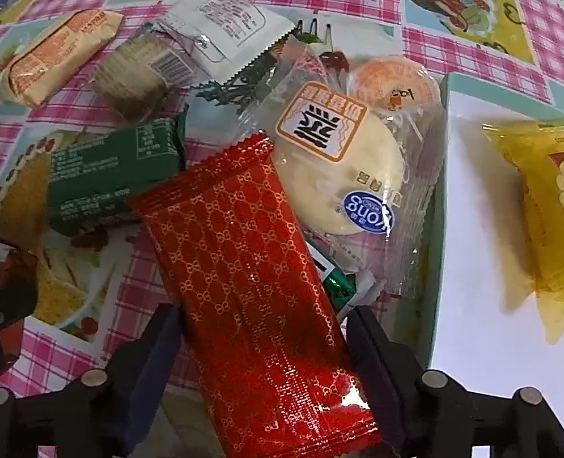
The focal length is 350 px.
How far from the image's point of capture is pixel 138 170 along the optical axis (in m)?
0.145

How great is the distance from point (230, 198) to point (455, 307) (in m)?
0.112

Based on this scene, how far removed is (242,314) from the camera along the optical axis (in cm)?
11.2

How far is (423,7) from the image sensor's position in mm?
213

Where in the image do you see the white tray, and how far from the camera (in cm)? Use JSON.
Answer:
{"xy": [482, 330], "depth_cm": 14.1}

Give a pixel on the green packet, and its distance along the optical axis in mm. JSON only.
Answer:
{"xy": [112, 176], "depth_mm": 144}

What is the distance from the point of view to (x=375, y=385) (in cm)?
8.5

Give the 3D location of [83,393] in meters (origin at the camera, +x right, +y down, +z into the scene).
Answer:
(-0.045, 0.039, 0.065)

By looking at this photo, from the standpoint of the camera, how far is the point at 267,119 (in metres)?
0.136

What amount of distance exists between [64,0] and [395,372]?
15.42 inches

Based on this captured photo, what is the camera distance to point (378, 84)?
0.152 metres

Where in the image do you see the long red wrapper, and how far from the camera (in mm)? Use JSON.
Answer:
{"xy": [254, 301], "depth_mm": 113}

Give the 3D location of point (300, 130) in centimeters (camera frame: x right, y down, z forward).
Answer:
(0.7, -3.7, 12.8)

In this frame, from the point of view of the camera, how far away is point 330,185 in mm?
125

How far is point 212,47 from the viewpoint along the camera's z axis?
0.188m

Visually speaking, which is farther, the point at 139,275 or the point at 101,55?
the point at 101,55

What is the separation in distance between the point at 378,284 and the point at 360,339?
0.130 feet

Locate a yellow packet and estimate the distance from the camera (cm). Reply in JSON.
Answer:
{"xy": [560, 210], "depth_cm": 11.8}

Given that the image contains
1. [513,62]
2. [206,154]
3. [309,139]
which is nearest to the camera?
[309,139]

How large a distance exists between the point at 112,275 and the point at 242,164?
8.9 centimetres

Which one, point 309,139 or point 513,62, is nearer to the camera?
point 309,139
